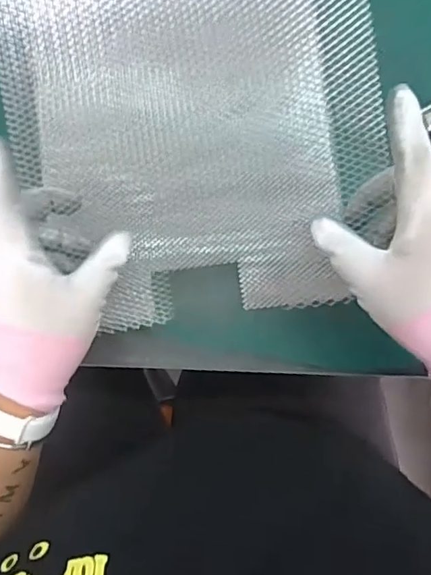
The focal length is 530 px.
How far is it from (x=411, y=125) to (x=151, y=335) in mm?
252

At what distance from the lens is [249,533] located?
28.2cm

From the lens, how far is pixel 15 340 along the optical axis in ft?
1.102

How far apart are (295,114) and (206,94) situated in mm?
66

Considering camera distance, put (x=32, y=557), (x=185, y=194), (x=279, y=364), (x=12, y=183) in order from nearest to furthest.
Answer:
(x=32, y=557) < (x=12, y=183) < (x=185, y=194) < (x=279, y=364)

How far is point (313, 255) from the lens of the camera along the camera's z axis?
0.414 metres

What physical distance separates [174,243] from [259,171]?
84mm

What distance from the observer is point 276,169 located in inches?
15.85

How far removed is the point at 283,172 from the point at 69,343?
0.201 m

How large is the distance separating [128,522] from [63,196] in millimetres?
215

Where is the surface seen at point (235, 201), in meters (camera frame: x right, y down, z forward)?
(0.014, -0.066, 0.412)

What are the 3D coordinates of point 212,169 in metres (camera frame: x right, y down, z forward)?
(-0.004, -0.090, 0.405)

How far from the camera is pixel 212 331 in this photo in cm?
45.8

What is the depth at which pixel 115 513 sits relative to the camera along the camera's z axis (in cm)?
28.5

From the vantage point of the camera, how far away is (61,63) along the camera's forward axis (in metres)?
0.352

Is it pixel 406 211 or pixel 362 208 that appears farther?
pixel 362 208

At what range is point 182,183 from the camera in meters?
0.405

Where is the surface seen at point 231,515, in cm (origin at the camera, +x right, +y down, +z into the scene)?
(0.8, 12.5, 29.1)

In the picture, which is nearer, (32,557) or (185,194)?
(32,557)

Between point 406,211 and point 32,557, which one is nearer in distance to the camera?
point 32,557

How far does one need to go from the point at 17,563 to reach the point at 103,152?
27.3cm

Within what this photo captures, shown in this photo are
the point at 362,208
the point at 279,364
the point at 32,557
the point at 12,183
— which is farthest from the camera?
the point at 279,364

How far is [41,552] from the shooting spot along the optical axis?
264 millimetres
